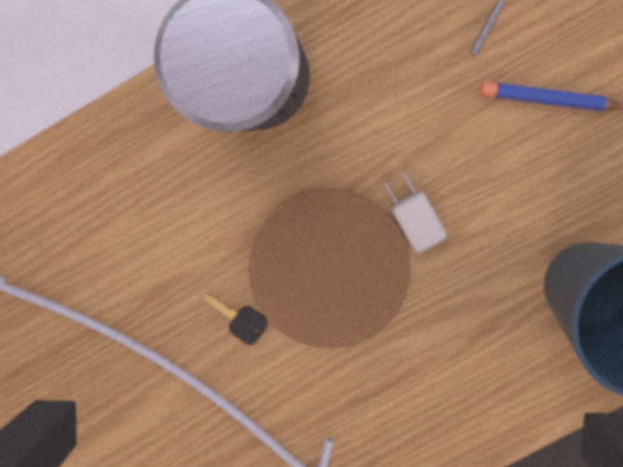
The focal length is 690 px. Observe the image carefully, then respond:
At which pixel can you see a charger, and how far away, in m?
[418,220], 0.420 m

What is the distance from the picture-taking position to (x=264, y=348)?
0.455 meters

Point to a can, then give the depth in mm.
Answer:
(231, 60), 307 mm

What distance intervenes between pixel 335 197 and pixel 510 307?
13.4cm

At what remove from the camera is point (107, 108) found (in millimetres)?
435

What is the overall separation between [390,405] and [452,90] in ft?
0.680

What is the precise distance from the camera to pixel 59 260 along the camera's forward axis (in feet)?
1.480

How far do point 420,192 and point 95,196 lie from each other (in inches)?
8.11

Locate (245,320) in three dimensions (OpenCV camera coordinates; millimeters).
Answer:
(-42, 56, 448)

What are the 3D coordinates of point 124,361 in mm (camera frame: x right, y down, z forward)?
(-122, 84, 460)

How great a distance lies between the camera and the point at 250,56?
307mm

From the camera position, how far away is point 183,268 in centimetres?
44.9

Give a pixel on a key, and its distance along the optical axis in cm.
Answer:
(241, 320), 44.9 cm

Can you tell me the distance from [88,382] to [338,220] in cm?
19.8

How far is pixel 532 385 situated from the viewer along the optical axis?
45.1cm

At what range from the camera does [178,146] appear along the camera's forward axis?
0.437m

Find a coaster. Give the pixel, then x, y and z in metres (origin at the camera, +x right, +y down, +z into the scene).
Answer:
(329, 268), at (0.011, 0.022, 0.441)

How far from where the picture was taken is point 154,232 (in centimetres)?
44.6

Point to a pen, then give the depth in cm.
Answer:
(550, 97), 41.3 cm
